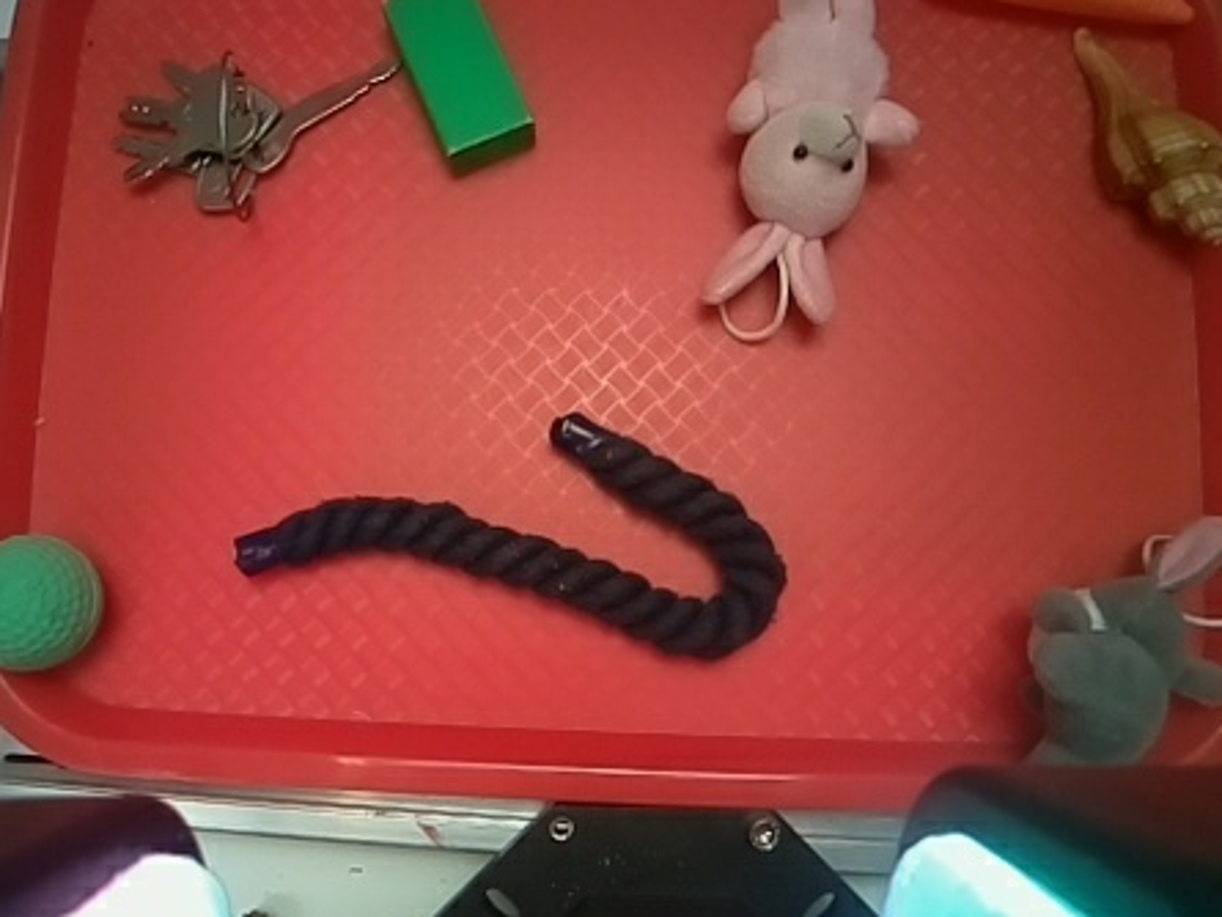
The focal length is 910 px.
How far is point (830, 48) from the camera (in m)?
0.27
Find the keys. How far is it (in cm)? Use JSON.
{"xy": [212, 127], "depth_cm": 29.4}
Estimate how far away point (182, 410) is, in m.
0.29
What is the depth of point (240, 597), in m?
0.29
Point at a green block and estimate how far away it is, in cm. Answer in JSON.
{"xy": [462, 70], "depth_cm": 28.3}
